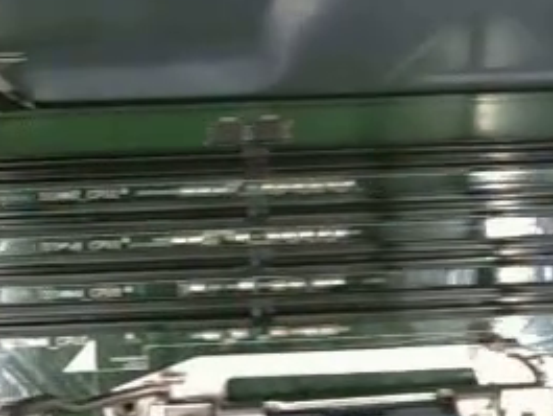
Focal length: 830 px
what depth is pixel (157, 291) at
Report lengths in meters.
Approximately 0.173 meters.
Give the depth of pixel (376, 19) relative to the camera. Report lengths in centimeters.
Its depth is about 13.1 centimeters.
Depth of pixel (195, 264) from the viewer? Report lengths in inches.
6.8 inches.
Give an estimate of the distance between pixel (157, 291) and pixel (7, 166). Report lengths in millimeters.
Best guess: 41 millimeters.
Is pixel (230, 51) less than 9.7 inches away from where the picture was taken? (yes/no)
yes
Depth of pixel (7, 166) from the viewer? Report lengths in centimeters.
Looks like 17.0 centimeters.
